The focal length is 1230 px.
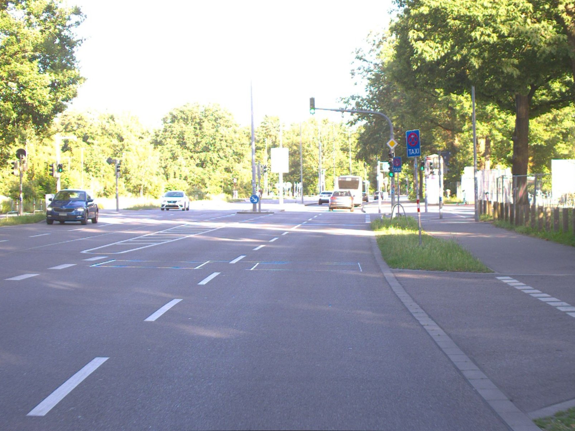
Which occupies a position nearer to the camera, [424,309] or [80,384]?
[80,384]

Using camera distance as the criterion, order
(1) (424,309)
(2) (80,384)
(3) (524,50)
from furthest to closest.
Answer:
(3) (524,50)
(1) (424,309)
(2) (80,384)

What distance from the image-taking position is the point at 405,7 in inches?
1632

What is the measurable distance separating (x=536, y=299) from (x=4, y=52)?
47.6 meters

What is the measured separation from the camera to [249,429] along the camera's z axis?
8.04 meters

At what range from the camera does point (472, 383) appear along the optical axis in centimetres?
1010

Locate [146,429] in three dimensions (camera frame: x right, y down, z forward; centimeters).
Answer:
(-91, 137, 794)

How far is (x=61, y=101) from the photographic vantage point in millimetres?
57134

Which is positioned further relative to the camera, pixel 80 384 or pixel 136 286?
pixel 136 286

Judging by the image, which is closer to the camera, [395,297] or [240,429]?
[240,429]

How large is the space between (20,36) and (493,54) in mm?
22973

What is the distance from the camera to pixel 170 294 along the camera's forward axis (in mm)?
18101

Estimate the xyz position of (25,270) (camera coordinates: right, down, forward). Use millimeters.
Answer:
(-4740, 1000, 22235)

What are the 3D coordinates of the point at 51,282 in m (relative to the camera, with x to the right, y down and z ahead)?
(-3.75, 1.06, 19.53)

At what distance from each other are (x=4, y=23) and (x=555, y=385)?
144 feet

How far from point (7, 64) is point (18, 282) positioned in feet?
130

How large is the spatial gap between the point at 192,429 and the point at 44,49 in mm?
51616

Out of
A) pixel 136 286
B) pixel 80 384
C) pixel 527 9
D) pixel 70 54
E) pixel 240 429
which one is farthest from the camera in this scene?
pixel 70 54

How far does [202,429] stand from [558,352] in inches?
191

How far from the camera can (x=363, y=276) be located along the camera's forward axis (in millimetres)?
22641

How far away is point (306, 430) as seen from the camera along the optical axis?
26.5 ft

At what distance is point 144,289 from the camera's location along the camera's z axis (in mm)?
18686

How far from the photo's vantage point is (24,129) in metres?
61.9
